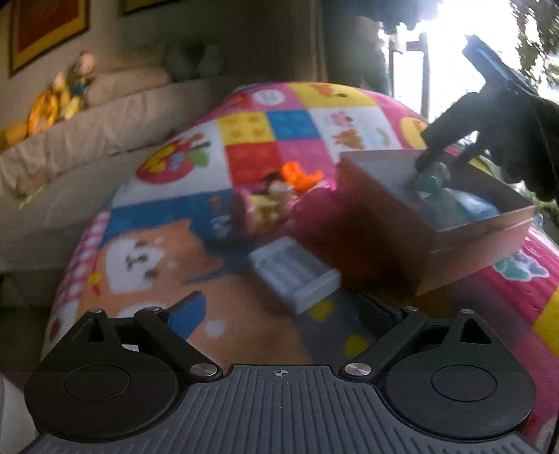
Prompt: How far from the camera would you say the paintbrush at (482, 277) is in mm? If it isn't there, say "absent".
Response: absent

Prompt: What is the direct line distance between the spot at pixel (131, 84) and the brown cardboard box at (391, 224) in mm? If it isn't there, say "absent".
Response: About 1275 mm.

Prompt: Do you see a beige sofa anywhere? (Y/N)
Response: Y.

